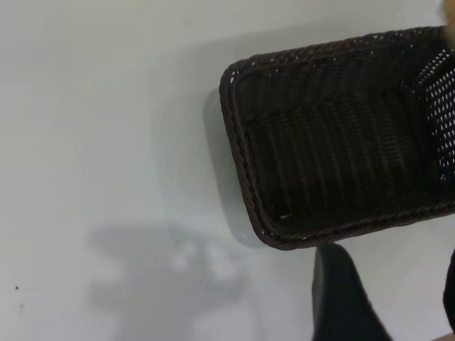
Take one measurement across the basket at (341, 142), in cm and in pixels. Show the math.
True span ≈ 19.5 cm
Edge pixels: (330, 41), (366, 233)
Apparent span = √((366 - 330)² + (233 - 41)²) = 195 px
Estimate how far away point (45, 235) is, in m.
0.481
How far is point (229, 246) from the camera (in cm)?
51.0
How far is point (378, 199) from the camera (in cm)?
51.5
